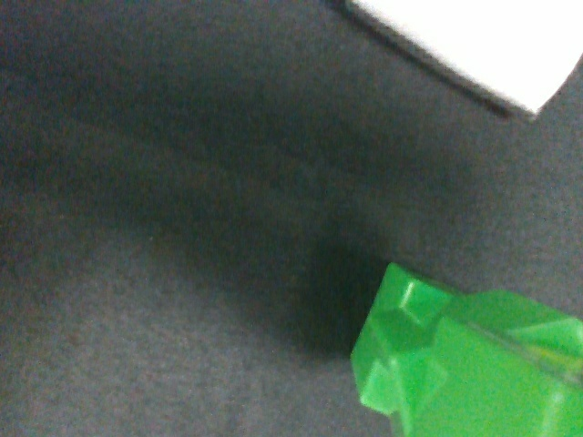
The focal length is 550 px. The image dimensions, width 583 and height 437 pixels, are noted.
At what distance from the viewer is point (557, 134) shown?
15.9 centimetres

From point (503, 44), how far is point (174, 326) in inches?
4.68

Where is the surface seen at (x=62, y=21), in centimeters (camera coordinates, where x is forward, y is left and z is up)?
(16.2, 6.7, 5.8)

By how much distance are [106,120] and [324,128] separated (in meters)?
0.064

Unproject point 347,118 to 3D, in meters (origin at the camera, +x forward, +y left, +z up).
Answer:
(0.161, -0.016, 0.029)

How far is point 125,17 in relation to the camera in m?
0.162

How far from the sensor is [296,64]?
16.1cm

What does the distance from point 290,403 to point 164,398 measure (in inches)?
1.46

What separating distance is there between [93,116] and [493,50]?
11.2 cm

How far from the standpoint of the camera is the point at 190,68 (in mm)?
162

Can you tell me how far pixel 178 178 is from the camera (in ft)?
0.534

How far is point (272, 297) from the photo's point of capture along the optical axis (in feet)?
0.534

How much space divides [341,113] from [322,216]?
3.0cm

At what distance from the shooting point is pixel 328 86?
16.1 cm

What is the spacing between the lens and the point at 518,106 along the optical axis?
150 mm

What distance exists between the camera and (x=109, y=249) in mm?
164

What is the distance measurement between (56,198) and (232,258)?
0.054m

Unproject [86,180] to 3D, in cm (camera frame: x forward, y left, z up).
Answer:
(16.3, 6.0, 1.1)
